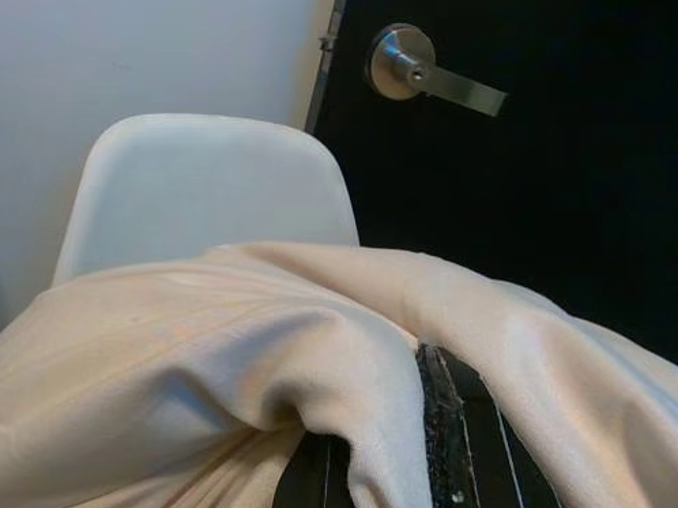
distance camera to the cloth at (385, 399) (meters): 0.08
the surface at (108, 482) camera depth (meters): 0.10
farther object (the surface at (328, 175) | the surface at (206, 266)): surface at (328, 175)
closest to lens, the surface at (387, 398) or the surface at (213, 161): surface at (387, 398)
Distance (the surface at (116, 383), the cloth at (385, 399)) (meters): 0.05
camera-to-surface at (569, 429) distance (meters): 0.09
